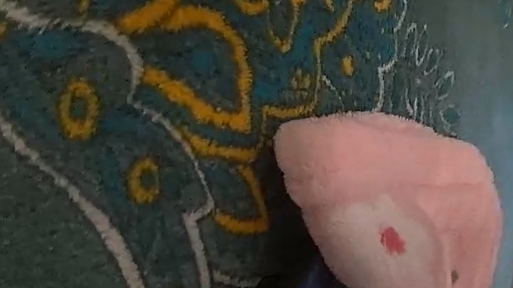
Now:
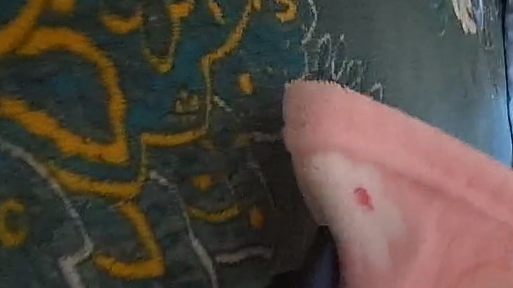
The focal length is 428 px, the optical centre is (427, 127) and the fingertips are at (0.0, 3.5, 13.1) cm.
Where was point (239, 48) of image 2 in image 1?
[344, 33]
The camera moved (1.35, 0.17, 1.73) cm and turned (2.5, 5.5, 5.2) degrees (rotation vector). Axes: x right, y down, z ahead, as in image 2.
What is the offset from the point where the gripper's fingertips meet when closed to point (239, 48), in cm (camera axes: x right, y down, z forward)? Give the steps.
Match in image 1: (344, 33)
Lens distortion: too large to triangulate
Estimated depth ~ 11.9 cm
Right of the camera ~ -5.7 cm
Down from the camera ~ -2.4 cm
From the fingertips = (right, down, depth) - fingertips = (-5.7, -2.4, 11.9) - (0.0, 3.5, 13.1) = (-5.7, -5.9, -1.2) cm
Is that point where the fingertips would close? no
